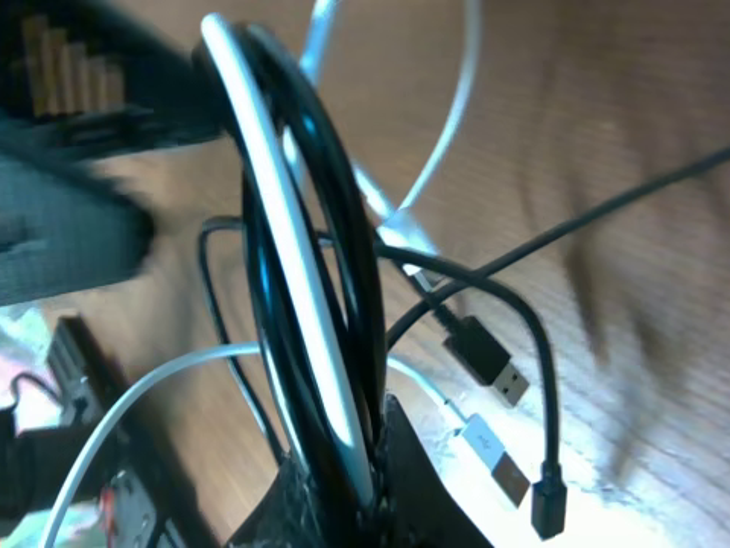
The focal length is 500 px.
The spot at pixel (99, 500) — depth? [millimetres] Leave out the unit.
375
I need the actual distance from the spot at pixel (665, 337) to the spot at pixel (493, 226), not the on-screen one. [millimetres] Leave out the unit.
82
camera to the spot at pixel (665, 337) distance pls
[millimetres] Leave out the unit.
182
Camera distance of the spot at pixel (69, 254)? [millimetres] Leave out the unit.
68
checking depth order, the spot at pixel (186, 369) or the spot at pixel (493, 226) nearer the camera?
spot at pixel (493, 226)
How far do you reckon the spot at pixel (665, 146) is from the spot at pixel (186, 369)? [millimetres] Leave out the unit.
343
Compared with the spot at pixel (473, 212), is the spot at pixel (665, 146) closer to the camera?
Yes.
